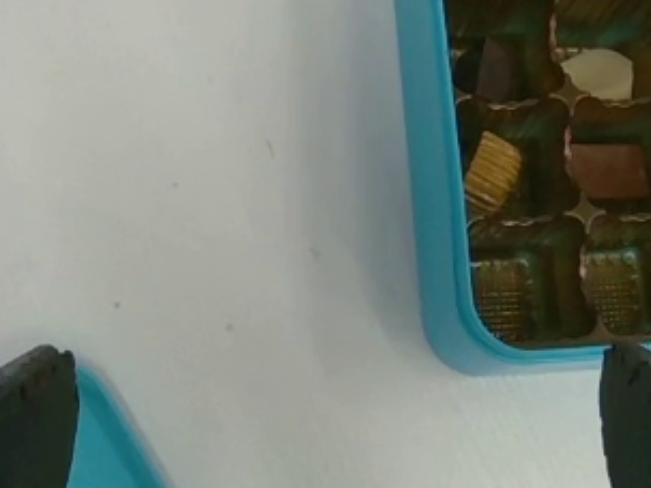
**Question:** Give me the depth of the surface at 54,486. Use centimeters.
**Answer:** 13.7 cm

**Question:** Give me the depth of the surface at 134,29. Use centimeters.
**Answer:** 36.5 cm

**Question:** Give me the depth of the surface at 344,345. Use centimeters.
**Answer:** 34.5 cm

